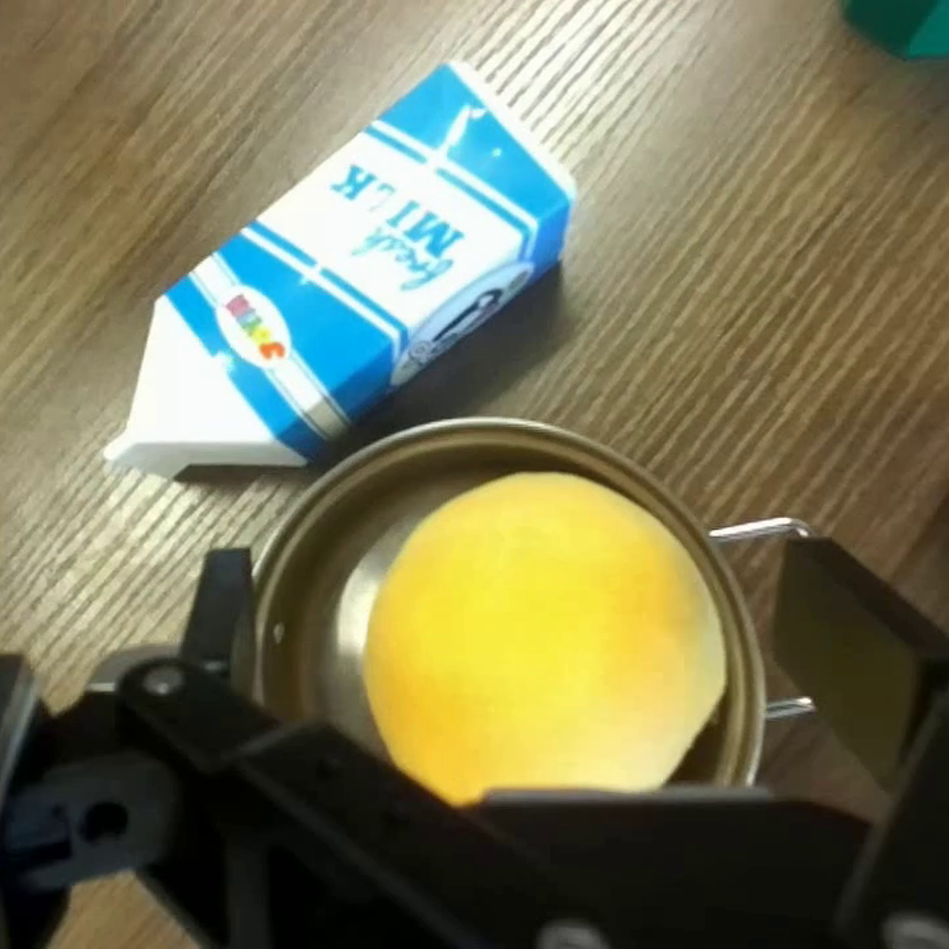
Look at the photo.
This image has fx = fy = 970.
will need to grip the blue-and-white milk carton, how wide is it
(in cm)
Answer: 4
Depth to the yellow-orange ball, please. (in cm)
Answer: 15
how long is the blue-and-white milk carton actually, not in the image
(in cm)
Answer: 10
